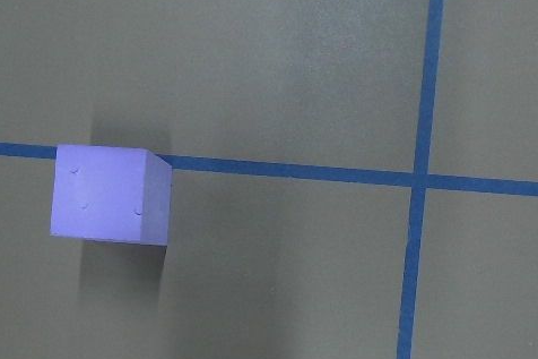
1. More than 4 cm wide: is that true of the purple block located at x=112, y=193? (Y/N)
Y.
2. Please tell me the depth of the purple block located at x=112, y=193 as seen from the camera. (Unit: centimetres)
Around 33.9 cm.
